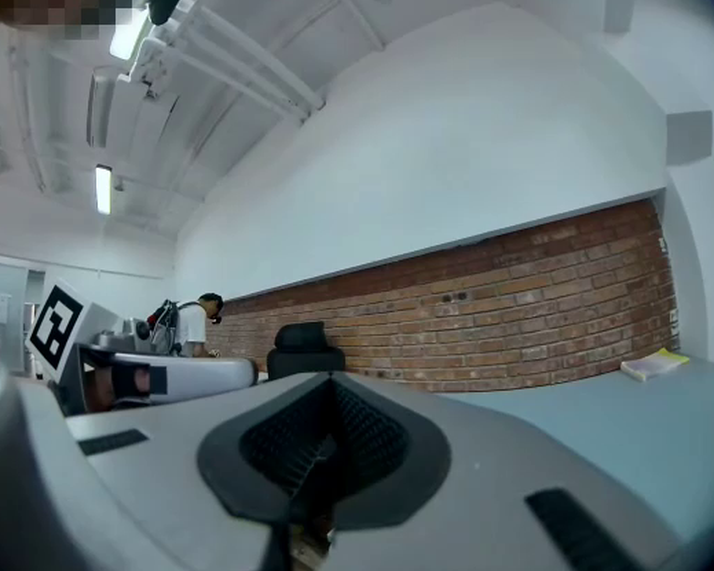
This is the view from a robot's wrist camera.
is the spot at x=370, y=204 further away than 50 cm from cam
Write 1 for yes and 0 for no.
1
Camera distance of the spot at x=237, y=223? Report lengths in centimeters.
178.4 cm
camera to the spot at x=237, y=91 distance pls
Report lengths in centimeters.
125.6 cm
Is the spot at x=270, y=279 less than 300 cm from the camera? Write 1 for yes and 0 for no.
1
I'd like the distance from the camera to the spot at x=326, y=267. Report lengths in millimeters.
1152 mm
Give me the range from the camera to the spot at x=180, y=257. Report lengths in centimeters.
291.0 cm
